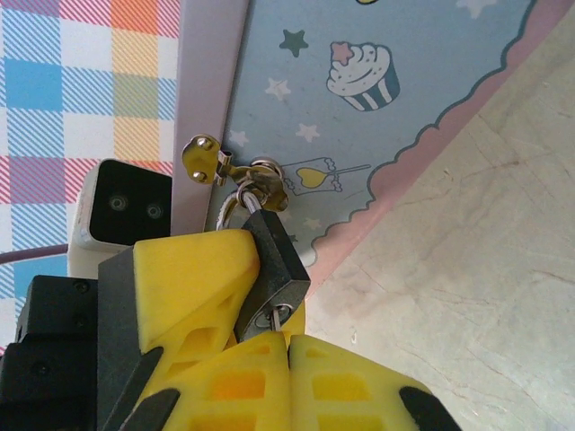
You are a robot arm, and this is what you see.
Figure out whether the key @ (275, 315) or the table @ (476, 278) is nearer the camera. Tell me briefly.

Going with the key.

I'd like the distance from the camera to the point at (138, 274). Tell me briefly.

Roughly 100 millimetres.

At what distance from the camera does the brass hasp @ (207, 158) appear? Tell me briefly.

Roughly 113 millimetres.

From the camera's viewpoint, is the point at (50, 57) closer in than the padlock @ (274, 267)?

No

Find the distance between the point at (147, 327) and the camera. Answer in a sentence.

It's roughly 92 millimetres from the lens.

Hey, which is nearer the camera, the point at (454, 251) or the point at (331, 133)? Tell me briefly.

Going with the point at (331, 133).

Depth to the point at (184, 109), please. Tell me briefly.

Roughly 102 millimetres.

